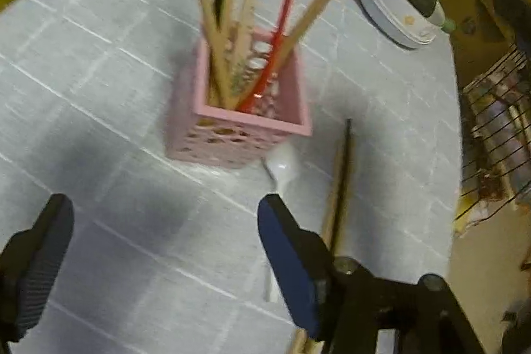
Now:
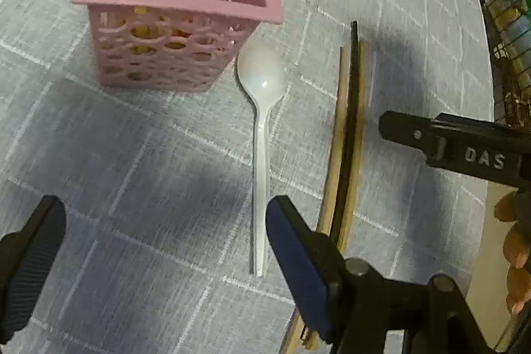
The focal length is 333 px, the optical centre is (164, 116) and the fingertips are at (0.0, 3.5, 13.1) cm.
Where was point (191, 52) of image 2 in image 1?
[245, 145]
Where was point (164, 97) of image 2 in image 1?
[211, 170]
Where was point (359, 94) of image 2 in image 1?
[348, 176]
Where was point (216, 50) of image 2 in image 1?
[261, 145]
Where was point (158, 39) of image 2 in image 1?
[229, 136]
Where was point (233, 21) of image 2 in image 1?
[280, 131]
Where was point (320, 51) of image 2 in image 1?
[321, 143]
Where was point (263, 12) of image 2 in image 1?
[300, 128]
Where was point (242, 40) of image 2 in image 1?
[279, 141]
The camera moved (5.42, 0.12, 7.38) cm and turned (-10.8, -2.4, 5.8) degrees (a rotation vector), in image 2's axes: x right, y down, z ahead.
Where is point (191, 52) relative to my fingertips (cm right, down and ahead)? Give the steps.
Match in image 1: (245, 145)
Lens distortion: small
With the camera's turn undone = (245, 145) rotated by (10.8, 2.4, -5.8) degrees = (260, 73)
Parallax in x = 260 - 191 = 69 px
Pixels from centre = 260 - 164 = 96 px
Depth = (focal length × move right - pixels from centre × move ahead) / parallax = (333 × 5.42 - 96 × 7.38) / 69 = (1804.86 - 708.48) / 69 = 1096.38 / 69 = 15.9 cm
Right of the camera = (x - centre x) × depth / focal length = (191 - 164) × 15.9 / 333 = 1.3 cm
Down from the camera = (y - centre y) × depth / focal length = (52 - 116) × 15.9 / 333 = -3.1 cm
From the fingertips = (right, down, depth) - fingertips = (1.3, -3.1, 15.9) - (0.0, 3.5, 13.1) = (1.3, -6.6, 2.8) cm
If I closed now, would that point be between the fingertips? no
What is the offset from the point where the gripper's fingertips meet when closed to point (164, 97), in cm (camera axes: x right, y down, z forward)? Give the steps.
Match in image 1: (211, 170)
Lens distortion: small
With the camera's turn undone = (211, 170) rotated by (10.8, 2.4, -5.8) degrees = (227, 101)
Parallax in x = 227 - 164 = 63 px
Pixels from centre = 227 - 164 = 63 px
Depth = (focal length × move right - pixels from centre × move ahead) / parallax = (333 × 5.42 - 63 × 7.38) / 63 = (1804.86 - 464.94) / 63 = 1339.92 / 63 = 21.3 cm
Right of the camera = (x - centre x) × depth / focal length = (164 - 164) × 21.3 / 333 = 0.0 cm
Down from the camera = (y - centre y) × depth / focal length = (97 - 116) × 21.3 / 333 = -1.2 cm
From the fingertips = (right, down, depth) - fingertips = (0.0, -1.2, 21.3) - (0.0, 3.5, 13.1) = (0.0, -4.7, 8.2) cm
If I closed now, would that point be between the fingertips? no
